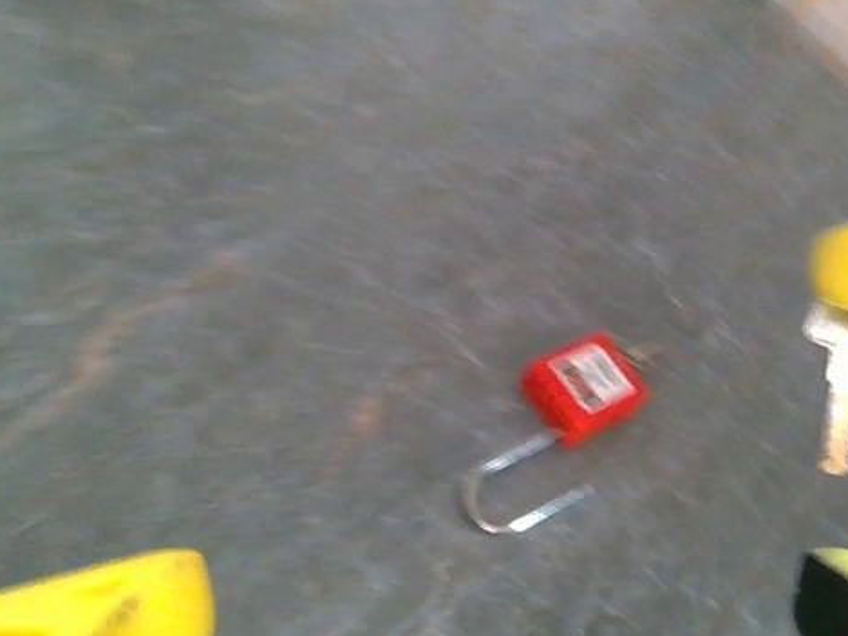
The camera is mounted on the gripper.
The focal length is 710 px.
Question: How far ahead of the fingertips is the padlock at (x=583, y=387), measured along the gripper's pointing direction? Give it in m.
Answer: 0.212 m

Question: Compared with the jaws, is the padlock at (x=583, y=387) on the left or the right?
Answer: Right

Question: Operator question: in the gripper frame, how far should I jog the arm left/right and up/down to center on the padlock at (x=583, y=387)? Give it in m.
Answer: Right: 0.039 m, down: 0.094 m

